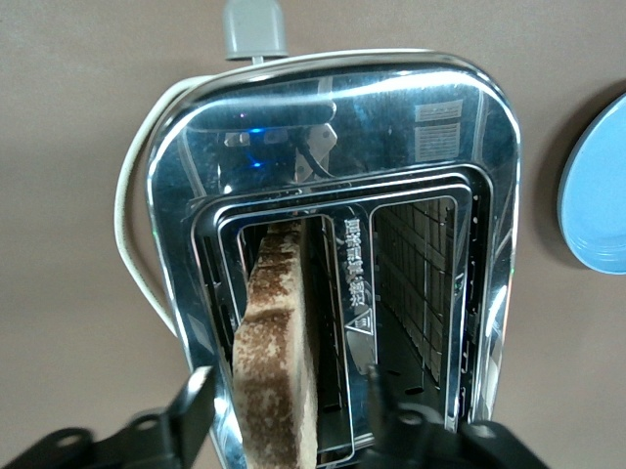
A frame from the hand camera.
The gripper is, relative to the toaster in this image, on the left.
As seen in the photo, from the gripper the blue plate @ (592, 191) is off to the right.
the depth move for the blue plate @ (592, 191) to reach the toaster, relative to the camera, is closer
